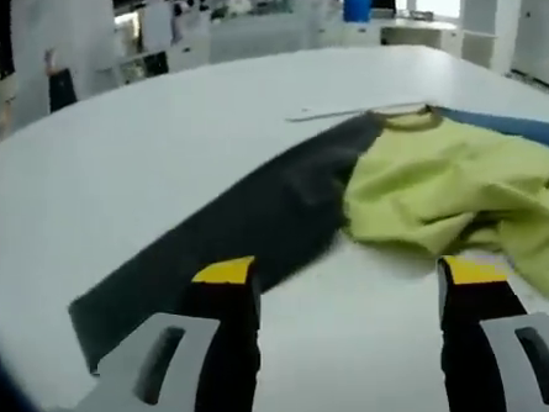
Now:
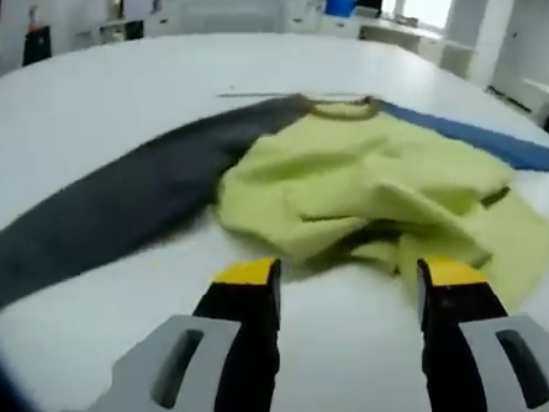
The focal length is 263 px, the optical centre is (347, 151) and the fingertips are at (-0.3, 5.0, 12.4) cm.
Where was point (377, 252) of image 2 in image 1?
[485, 237]
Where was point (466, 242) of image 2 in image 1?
out of view
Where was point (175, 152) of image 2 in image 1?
[290, 179]
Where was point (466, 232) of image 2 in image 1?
out of view
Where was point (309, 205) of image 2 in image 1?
[423, 209]
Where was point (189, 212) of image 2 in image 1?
[327, 232]
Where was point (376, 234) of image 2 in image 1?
[481, 224]
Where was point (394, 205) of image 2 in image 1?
[495, 199]
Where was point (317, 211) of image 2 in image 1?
[432, 213]
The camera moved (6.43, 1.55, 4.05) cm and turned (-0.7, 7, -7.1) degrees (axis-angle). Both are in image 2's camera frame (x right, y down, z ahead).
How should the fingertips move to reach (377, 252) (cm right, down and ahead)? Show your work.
Same point in image 1: (485, 237)
Lens distortion: too large to triangulate
Estimated depth ≈ 16.3 cm
Right of the camera ≈ 2.0 cm
Down from the camera ≈ 6.6 cm
From the fingertips = (right, down, depth) - fingertips = (2.0, 6.6, 16.3) - (-0.3, 5.0, 12.4) = (2.3, 1.6, 3.9) cm
Between the fingers? no
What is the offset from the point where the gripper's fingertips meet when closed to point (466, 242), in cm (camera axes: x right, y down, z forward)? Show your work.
Same point in image 1: out of view, so can't triangulate
Estimated depth ≈ 14.3 cm
Right of the camera ≈ 7.4 cm
Down from the camera ≈ 5.6 cm
From the fingertips = (right, down, depth) - fingertips = (7.4, 5.6, 14.3) - (-0.3, 5.0, 12.4) = (7.7, 0.6, 1.9) cm
Between the fingers? no
